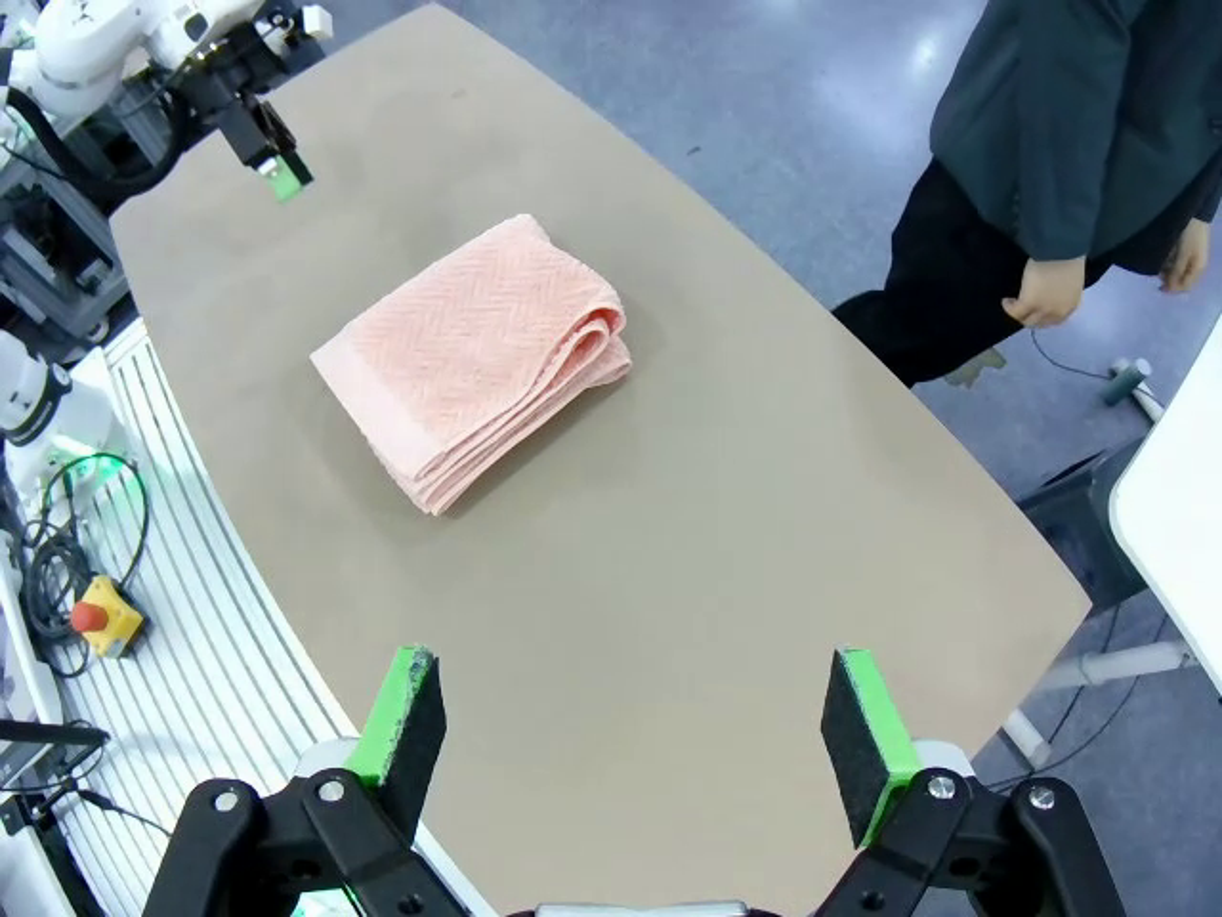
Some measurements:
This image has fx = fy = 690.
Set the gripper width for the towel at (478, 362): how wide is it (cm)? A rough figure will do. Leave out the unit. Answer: 25
